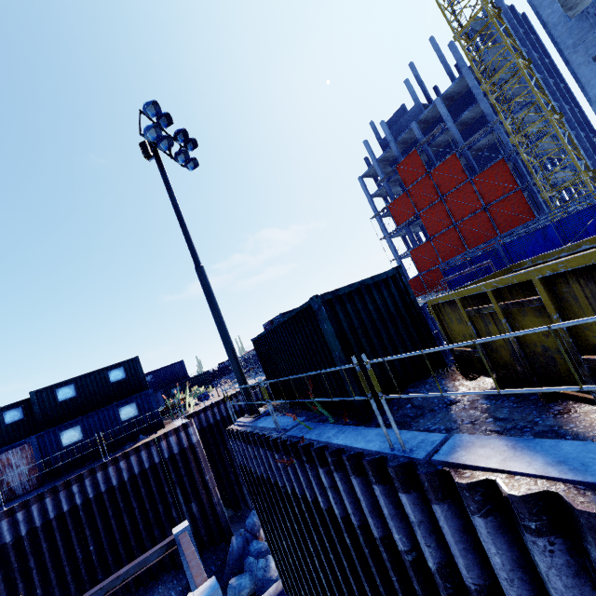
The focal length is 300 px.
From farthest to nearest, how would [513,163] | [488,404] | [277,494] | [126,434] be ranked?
1. [513,163]
2. [126,434]
3. [277,494]
4. [488,404]

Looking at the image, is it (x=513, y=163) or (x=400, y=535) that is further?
(x=513, y=163)

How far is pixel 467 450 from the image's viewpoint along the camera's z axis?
348cm

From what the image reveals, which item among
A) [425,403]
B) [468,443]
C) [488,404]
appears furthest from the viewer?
[425,403]

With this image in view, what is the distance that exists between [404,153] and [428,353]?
167 feet

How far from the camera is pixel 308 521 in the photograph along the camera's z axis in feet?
21.5

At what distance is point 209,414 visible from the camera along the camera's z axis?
21.5 m

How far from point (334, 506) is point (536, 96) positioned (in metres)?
29.7

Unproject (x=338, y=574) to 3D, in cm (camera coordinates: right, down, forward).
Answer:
(82, 557, 601)

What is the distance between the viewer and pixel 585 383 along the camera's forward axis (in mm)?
3182

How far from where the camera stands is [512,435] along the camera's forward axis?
346 cm

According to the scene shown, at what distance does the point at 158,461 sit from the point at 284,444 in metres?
13.0

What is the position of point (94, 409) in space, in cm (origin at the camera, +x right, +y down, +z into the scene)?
(-1322, 723, 1936)

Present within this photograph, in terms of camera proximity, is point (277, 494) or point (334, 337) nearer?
point (334, 337)

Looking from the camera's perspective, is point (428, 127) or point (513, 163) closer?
point (513, 163)

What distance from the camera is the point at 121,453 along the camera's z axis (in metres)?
15.9

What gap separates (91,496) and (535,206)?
164 feet

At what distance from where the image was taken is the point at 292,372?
8.38 metres

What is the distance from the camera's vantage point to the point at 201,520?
16047 millimetres

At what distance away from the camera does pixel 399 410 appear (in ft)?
17.9

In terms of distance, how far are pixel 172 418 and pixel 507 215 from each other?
131 feet

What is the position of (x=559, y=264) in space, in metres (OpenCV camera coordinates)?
(2.51, -0.32, 2.86)

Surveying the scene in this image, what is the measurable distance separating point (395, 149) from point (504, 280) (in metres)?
49.0
